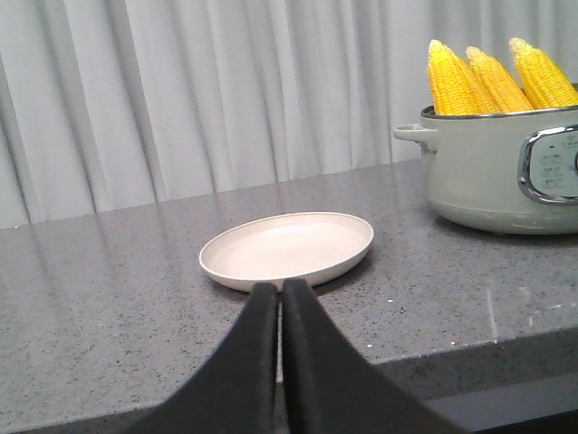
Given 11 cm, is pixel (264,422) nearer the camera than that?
yes

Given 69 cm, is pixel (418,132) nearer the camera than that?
yes

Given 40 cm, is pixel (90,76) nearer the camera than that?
no

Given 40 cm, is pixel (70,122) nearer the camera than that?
no

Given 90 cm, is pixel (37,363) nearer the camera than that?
yes

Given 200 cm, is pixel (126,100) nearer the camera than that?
yes

